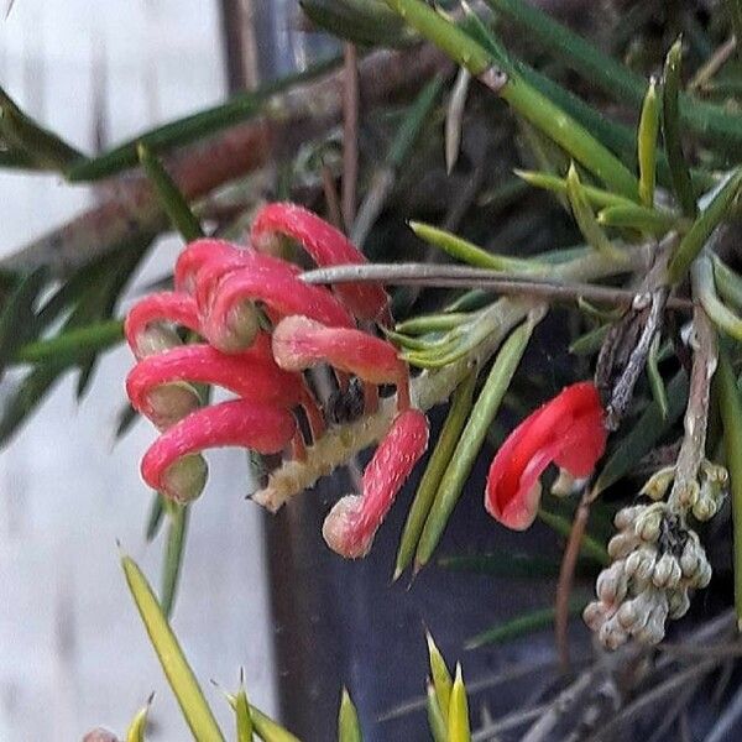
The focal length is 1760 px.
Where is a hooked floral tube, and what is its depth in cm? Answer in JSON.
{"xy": [213, 434], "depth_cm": 11.1}
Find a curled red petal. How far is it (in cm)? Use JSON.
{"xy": [217, 372], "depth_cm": 11.1}
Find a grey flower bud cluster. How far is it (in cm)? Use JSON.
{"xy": [647, 574], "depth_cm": 11.1}
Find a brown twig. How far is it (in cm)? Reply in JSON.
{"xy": [476, 282], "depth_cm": 11.8}
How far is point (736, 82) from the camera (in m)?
0.150
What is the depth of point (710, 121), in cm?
13.8
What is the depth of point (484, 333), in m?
0.122
